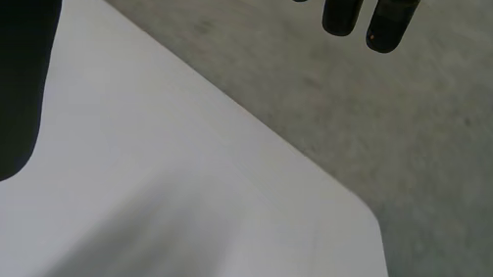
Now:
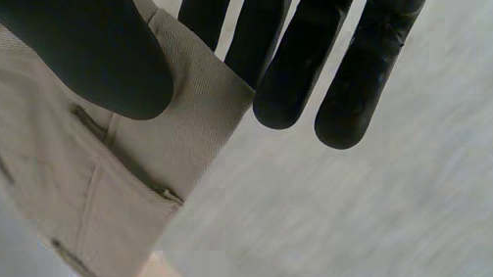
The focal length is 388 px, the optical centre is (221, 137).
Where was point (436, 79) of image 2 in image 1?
out of view
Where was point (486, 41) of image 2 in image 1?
out of view
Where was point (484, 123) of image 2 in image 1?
out of view
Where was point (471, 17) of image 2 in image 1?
out of view
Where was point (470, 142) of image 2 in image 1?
out of view
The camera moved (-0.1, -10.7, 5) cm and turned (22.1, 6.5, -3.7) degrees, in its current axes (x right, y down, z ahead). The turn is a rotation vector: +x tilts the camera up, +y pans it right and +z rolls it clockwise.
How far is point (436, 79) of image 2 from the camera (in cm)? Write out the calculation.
In image 1: out of view, so can't triangulate
Depth ≈ 56.9 cm
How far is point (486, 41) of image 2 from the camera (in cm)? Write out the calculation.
In image 1: out of view, so can't triangulate
Depth ≈ 56.0 cm
